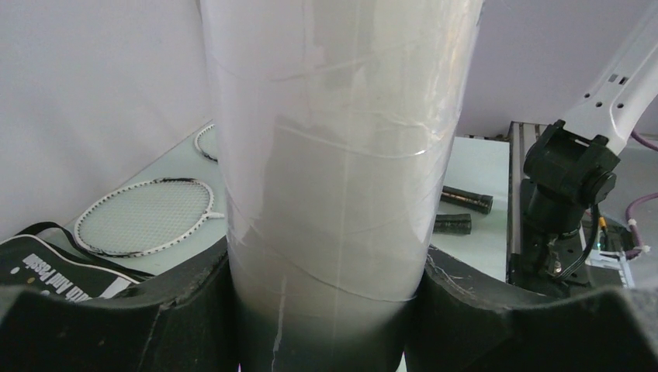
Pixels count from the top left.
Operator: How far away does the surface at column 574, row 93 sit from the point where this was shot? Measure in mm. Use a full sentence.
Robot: From where the picture was taken, the surface at column 574, row 93 is about 635mm away.
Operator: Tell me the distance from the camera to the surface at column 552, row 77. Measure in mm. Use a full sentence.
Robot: Relative to the camera, the surface at column 552, row 77 sits at a depth of 634mm.
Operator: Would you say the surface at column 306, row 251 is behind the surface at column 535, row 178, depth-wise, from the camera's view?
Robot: nope
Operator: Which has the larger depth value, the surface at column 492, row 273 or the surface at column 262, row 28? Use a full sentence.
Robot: Seen from the camera, of the surface at column 492, row 273 and the surface at column 262, row 28 the further one is the surface at column 492, row 273.
